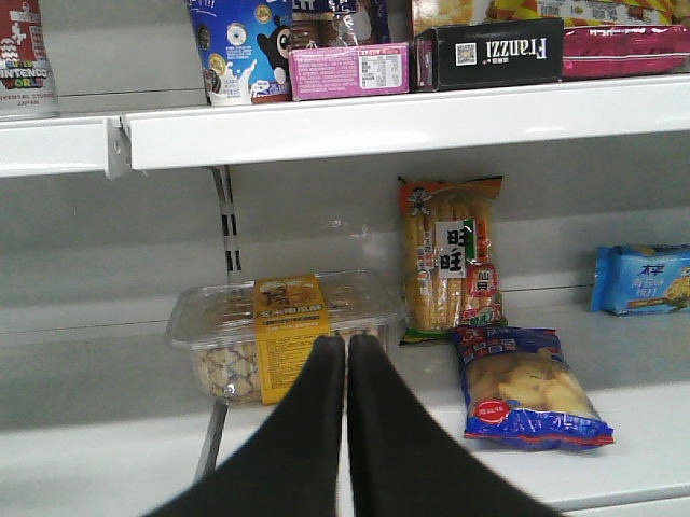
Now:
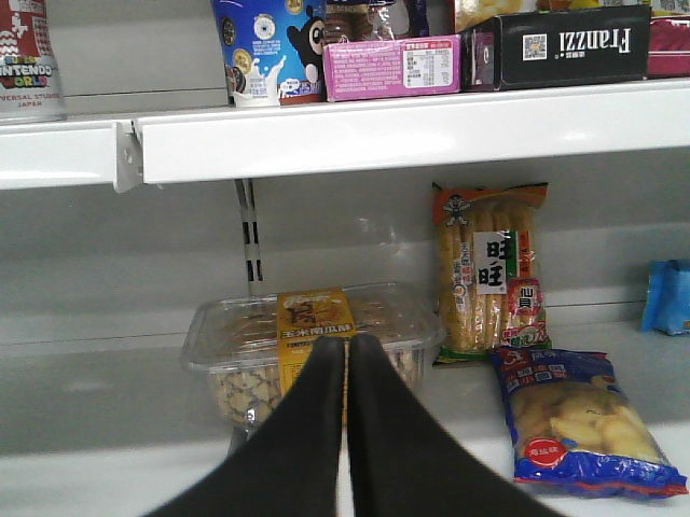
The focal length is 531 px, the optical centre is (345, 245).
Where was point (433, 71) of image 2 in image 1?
[385, 74]
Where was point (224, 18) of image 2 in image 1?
[201, 27]
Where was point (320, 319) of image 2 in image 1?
[294, 301]
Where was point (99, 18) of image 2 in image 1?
[83, 24]
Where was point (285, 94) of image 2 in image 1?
[256, 94]
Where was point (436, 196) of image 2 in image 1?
[401, 189]
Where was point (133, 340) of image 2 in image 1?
[117, 328]
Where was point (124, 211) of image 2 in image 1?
[108, 205]
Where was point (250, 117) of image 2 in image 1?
[223, 113]
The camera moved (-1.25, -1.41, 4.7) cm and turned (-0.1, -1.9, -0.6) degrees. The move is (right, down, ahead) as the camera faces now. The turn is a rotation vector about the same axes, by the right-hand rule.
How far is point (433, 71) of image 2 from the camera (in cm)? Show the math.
Match in image 1: (385, 74)
Lens distortion: small
With the camera's turn undone = (385, 74) rotated by (0.1, 1.9, 0.6) degrees = (405, 73)
Parallax in x = 405 - 433 = -28 px
Pixels from centre = 405 - 345 = 60 px
Depth = (focal length * move right - pixels from centre * move ahead) / parallax = (531 * (-1.25) - 60 * 4.7) / (-28) = (-663.75 - 282) / (-28) = -945.75 / (-28) = 33.8 cm
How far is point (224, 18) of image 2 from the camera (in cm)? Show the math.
Match in image 1: (201, 27)
Lens distortion: small
With the camera's turn undone = (201, 27) rotated by (0.1, 1.9, 0.6) degrees = (222, 26)
Parallax in y = 26 - 18 = 8 px, too small to triangulate
Estimated depth ≈ 36.2 cm
